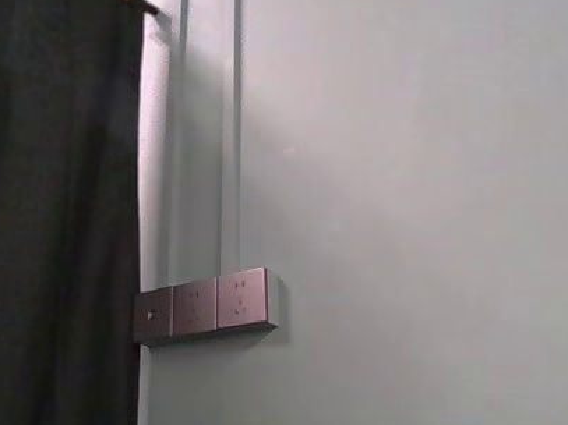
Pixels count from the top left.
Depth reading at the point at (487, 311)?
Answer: 69.7 cm.
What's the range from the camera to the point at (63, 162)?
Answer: 95.0 cm.
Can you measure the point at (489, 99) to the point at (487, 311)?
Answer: 29.8 cm.
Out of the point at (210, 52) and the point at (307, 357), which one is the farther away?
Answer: The point at (210, 52).
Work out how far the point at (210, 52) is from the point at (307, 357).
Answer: 64.1 cm.
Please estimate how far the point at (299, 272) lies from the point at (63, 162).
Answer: 45.8 cm.
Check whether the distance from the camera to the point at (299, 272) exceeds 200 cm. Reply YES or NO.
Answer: NO.
